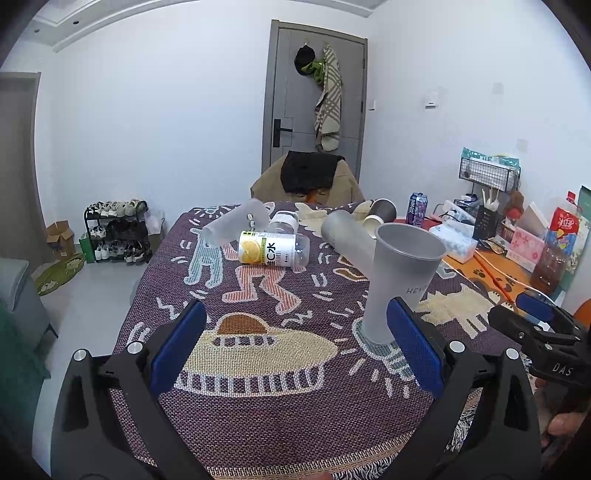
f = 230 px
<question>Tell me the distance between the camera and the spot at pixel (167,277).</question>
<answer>0.35 metres</answer>
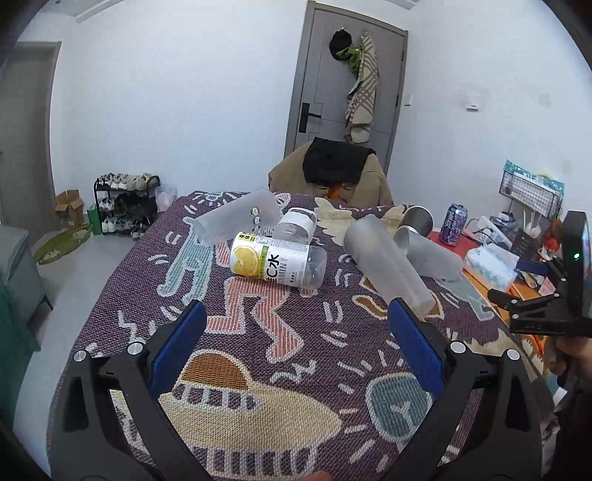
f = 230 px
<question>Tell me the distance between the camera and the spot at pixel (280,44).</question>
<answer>1.25 metres</answer>
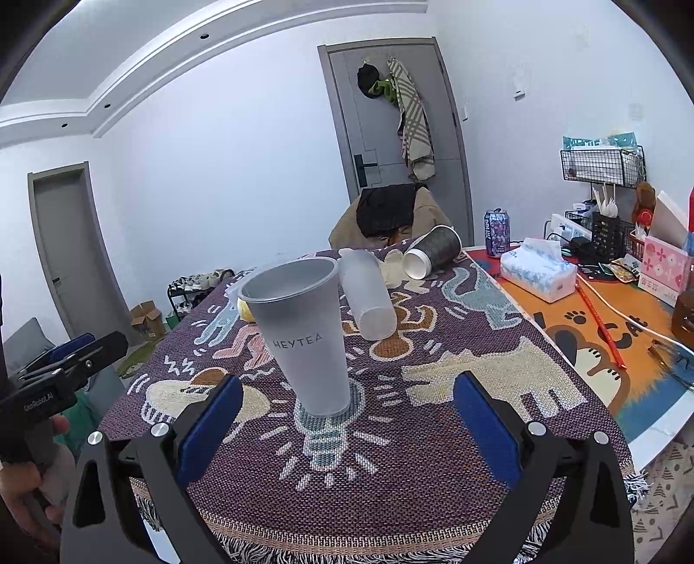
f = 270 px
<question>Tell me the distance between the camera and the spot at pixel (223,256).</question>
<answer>2.02 metres</answer>
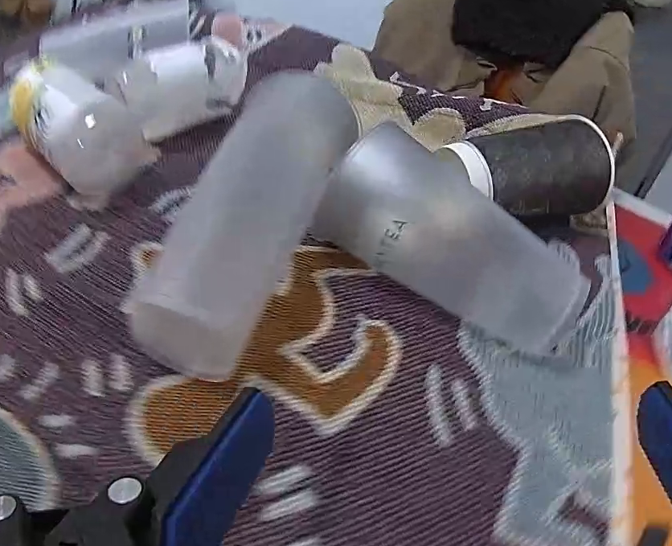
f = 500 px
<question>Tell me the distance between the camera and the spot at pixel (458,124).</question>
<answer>0.44 metres</answer>
